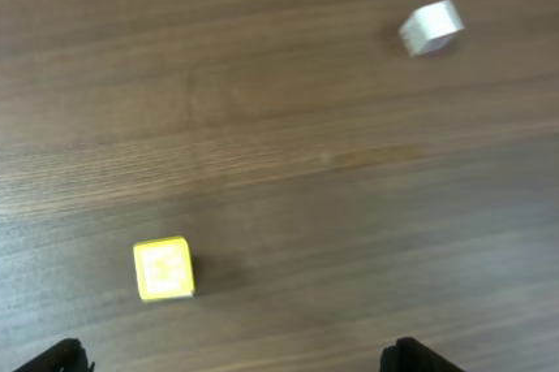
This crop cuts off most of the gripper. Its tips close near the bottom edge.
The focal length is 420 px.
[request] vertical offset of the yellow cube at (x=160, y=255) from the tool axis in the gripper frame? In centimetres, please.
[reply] down by 5.3 centimetres
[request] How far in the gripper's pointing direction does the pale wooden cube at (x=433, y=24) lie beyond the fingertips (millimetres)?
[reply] 323 millimetres
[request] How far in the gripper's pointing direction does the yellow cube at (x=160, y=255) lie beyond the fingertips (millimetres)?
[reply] 130 millimetres
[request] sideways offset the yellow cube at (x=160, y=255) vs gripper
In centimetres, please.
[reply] left by 4.5 centimetres
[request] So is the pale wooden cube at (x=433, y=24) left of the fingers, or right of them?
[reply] right
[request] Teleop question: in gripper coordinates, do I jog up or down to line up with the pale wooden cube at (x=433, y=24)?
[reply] up
